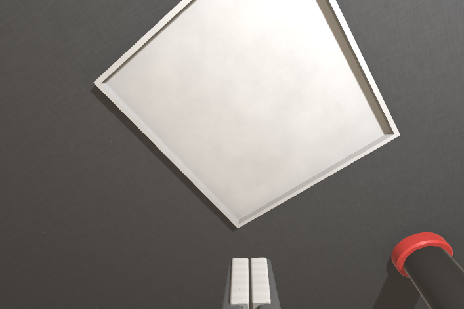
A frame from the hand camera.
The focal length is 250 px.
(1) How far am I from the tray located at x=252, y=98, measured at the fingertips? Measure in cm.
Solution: 22.8 centimeters
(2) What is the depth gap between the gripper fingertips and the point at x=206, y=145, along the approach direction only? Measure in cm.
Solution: 22.4 centimeters
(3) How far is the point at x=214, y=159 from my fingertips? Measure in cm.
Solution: 23.9 centimeters
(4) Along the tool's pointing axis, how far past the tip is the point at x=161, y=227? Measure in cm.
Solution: 22.0 centimeters
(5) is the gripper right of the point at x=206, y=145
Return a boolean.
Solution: true
